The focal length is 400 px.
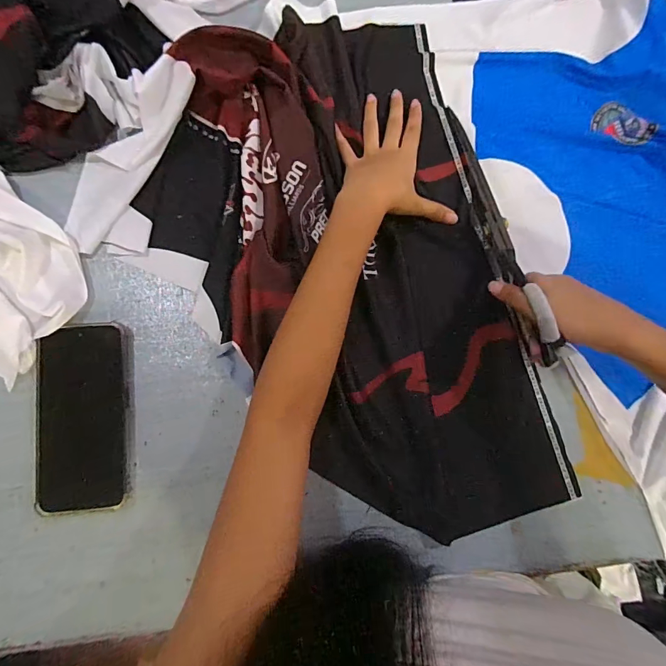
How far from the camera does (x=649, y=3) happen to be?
0.463 metres

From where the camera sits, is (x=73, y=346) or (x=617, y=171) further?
(x=617, y=171)

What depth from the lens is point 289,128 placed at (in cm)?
41.1

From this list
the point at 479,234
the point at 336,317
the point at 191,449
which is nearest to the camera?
the point at 336,317

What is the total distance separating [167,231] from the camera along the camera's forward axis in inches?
15.88

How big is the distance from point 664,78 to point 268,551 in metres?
0.632

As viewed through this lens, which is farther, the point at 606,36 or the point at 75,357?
the point at 606,36

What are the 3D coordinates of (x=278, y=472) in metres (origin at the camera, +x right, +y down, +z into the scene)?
(-0.041, 0.103, 0.297)

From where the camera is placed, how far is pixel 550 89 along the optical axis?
0.465 meters

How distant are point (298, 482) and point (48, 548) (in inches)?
10.16

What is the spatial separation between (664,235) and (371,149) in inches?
14.01

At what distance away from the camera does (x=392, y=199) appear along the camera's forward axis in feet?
1.193

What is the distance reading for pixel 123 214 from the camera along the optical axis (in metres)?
0.399

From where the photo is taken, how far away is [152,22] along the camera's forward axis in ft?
1.359

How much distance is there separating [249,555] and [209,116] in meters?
0.418

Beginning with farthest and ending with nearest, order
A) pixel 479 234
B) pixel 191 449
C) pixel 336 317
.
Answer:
pixel 479 234, pixel 191 449, pixel 336 317

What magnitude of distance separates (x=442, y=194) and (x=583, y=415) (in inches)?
10.94

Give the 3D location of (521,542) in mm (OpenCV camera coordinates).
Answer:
(187, 207, 402)

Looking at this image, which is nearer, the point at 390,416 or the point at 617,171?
the point at 390,416

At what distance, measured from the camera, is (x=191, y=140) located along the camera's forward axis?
1.344 feet

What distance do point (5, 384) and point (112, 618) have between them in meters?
0.239

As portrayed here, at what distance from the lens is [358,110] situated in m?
0.430

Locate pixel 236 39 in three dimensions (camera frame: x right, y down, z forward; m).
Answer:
(-0.096, -0.293, 0.388)
